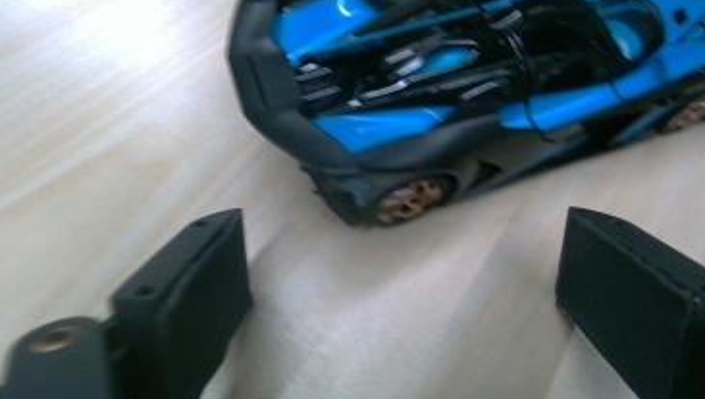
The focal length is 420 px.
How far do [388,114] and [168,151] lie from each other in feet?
0.231

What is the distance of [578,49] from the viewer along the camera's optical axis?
4.20 inches

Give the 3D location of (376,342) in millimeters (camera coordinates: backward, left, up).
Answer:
(-98, -6, -34)

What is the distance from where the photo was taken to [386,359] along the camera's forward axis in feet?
0.316

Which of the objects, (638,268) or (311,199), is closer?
(638,268)

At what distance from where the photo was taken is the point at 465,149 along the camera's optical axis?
97mm

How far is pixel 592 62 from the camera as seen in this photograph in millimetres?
107

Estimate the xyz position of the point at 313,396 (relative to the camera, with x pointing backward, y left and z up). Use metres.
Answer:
(-0.093, 0.009, -0.044)

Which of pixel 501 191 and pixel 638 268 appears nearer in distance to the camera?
pixel 638 268

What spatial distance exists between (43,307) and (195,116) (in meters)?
0.066

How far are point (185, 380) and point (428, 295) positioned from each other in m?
0.059

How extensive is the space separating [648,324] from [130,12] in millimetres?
185

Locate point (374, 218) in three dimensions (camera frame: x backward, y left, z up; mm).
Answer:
(-105, -6, -5)

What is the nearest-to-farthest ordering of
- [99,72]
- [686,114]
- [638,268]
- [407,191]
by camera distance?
[638,268] → [407,191] → [686,114] → [99,72]

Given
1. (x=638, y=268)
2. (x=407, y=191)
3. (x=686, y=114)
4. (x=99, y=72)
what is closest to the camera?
(x=638, y=268)

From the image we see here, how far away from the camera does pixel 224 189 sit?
12.0cm

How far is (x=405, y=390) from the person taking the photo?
0.093m

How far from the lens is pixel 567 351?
96 mm

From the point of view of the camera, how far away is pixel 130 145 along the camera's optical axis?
128mm

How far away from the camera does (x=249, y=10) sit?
0.106 m

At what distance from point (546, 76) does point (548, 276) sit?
51mm

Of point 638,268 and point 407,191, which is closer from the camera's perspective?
point 638,268

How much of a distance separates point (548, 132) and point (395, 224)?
45mm
